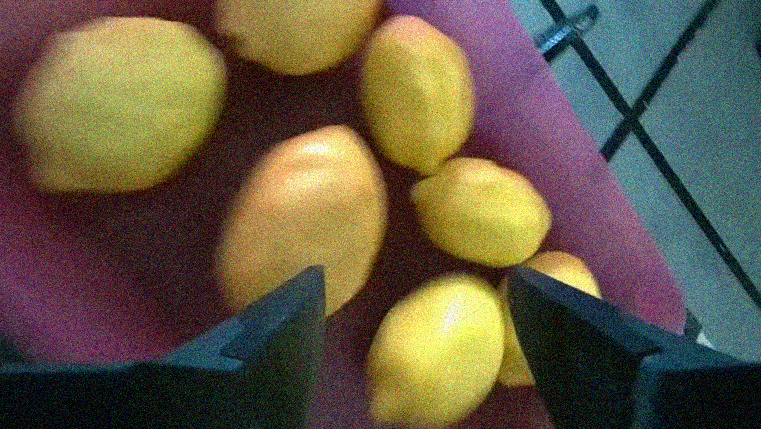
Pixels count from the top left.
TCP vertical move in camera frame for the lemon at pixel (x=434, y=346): down
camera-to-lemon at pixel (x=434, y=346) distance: 5.9 inches
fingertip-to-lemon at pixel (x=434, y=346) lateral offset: right 0.3 inches
